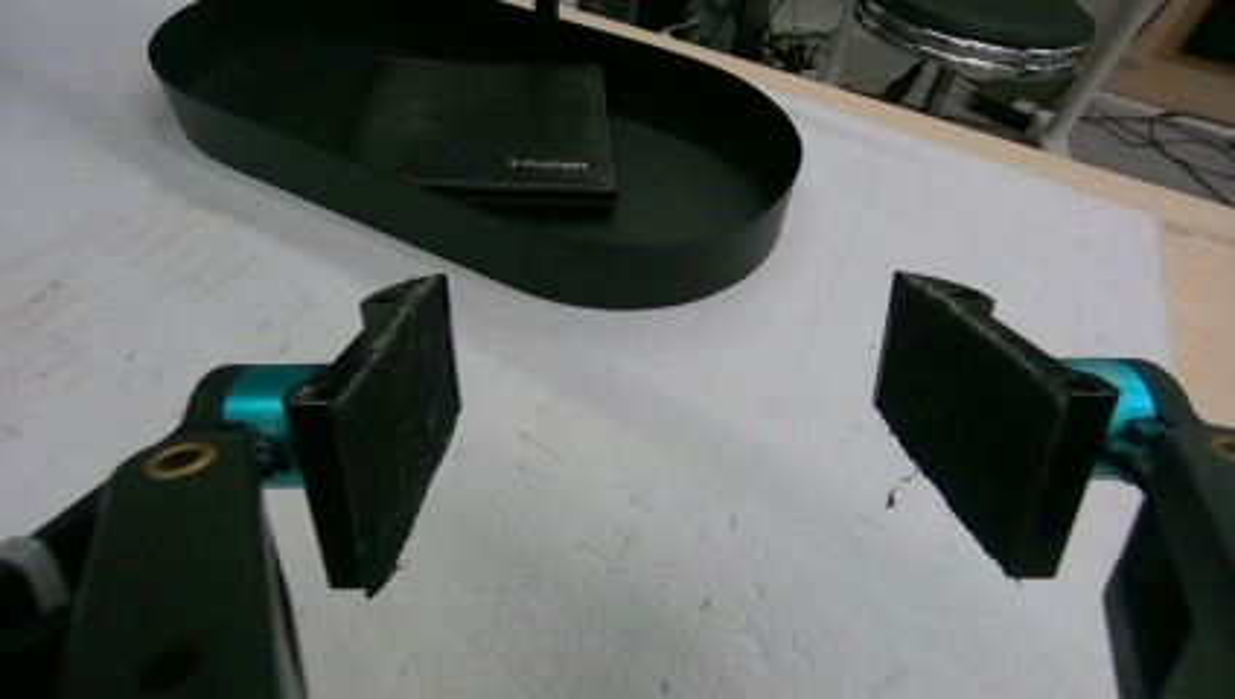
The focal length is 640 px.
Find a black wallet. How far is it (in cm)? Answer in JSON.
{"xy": [490, 132], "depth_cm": 27.1}
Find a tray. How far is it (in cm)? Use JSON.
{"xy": [685, 254], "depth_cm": 21.3}
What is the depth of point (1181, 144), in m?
1.739
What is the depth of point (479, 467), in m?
0.181
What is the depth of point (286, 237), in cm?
23.9
